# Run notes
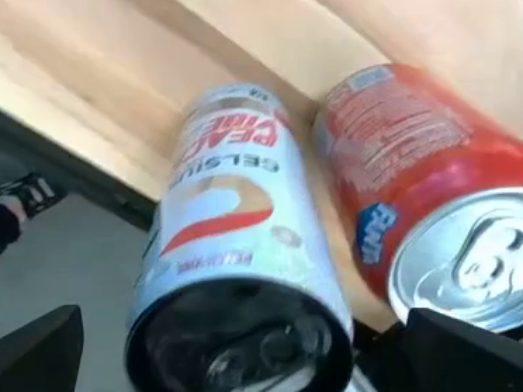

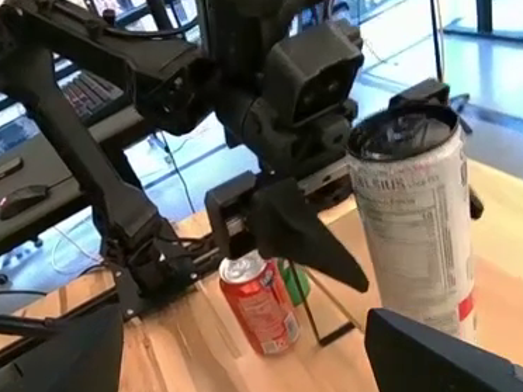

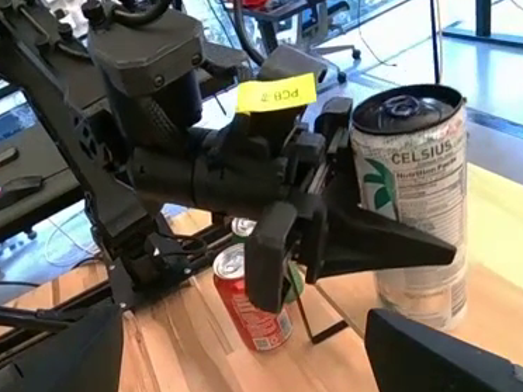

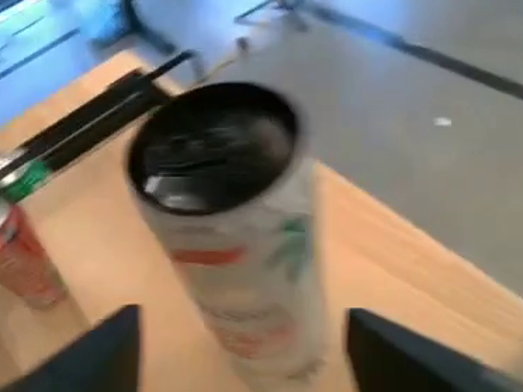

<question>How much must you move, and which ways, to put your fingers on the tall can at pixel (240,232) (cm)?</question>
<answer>0.2 cm left; 1.0 cm up; 3.7 cm forward.</answer>
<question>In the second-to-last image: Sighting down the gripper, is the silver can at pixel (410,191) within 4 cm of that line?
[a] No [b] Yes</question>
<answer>a</answer>
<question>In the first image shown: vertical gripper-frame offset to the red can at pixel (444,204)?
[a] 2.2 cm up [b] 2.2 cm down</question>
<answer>a</answer>
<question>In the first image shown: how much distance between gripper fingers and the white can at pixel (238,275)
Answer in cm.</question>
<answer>1.6 cm.</answer>
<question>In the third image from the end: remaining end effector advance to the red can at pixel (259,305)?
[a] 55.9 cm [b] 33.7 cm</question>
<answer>b</answer>
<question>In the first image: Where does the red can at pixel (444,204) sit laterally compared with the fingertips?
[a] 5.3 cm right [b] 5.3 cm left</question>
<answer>a</answer>
